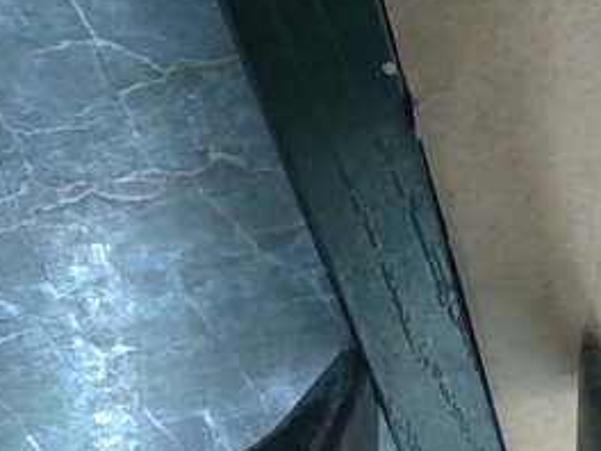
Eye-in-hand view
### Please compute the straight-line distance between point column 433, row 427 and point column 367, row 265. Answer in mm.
36 mm

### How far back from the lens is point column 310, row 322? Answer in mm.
148 mm

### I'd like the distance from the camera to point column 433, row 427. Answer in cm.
15.3 cm

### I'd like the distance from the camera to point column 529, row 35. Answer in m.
0.113 m

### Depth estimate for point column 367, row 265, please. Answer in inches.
5.2 in

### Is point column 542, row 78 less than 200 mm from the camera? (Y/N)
Y

